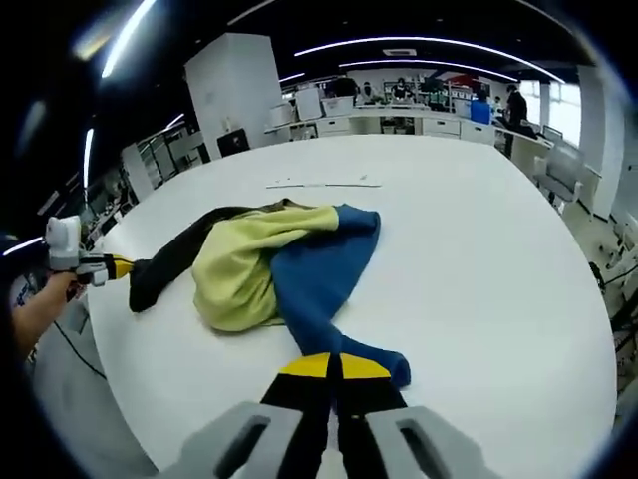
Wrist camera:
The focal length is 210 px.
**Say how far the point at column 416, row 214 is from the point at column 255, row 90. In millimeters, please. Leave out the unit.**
3002

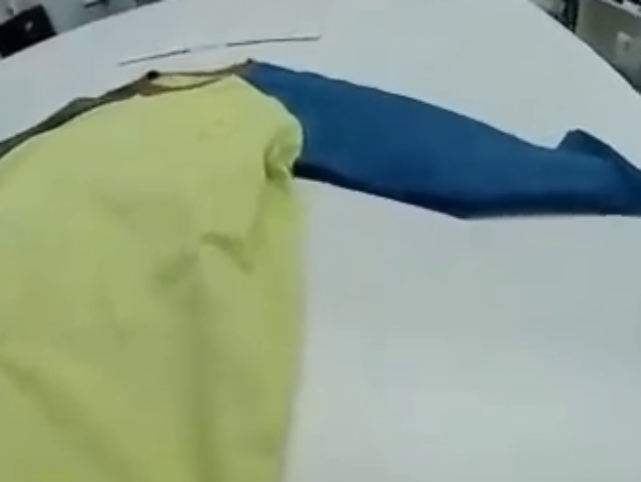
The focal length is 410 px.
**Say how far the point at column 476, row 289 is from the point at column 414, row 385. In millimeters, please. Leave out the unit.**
62

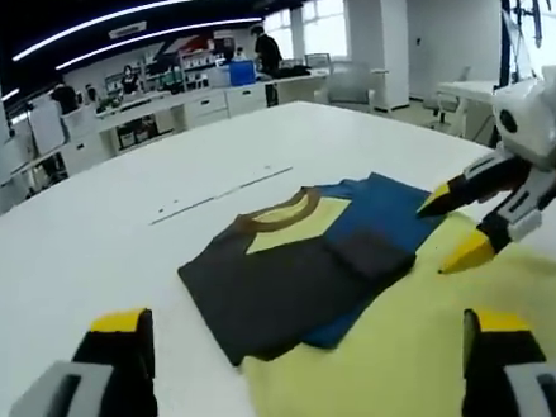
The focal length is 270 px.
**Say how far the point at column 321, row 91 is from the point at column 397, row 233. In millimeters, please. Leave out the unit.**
2728

